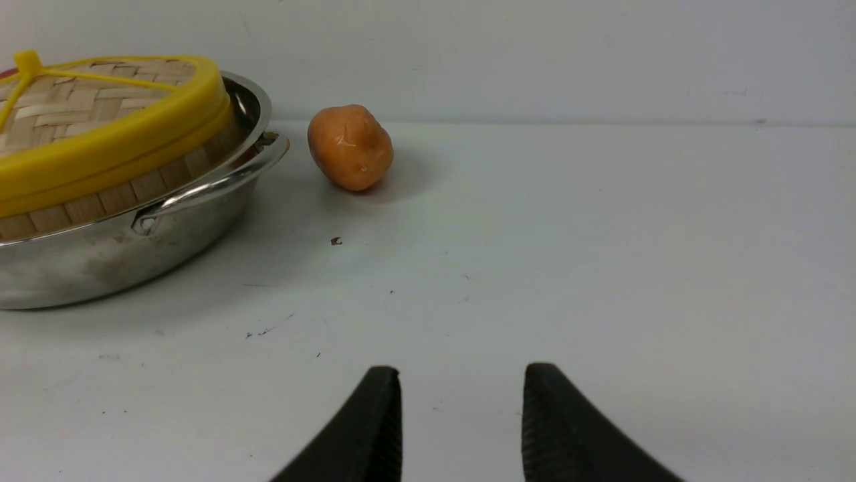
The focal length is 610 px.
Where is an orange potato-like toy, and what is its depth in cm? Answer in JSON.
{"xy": [352, 151], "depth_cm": 44.5}
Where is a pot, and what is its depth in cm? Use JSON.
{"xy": [67, 266], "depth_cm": 34.5}
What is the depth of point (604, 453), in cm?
8.3
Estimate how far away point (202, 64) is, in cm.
42.7
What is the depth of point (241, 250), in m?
0.43
